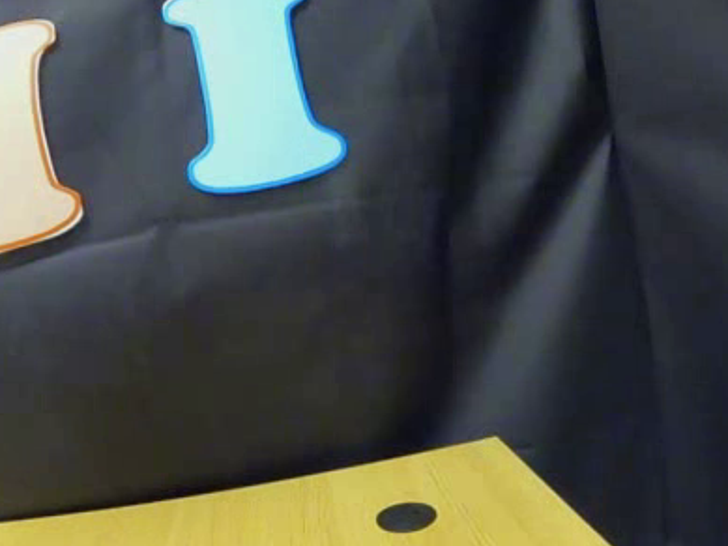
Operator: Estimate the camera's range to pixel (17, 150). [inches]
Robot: About 22.6in.
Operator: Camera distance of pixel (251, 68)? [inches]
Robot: Maybe 24.6in.
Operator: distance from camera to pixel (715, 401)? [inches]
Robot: Approximately 23.0in.
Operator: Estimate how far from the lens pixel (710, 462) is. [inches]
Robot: 23.2in from the camera.
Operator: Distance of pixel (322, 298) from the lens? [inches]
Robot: 25.3in or so.
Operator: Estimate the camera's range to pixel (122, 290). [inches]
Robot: 23.6in, roughly.
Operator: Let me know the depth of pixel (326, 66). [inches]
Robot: I'd say 25.1in.
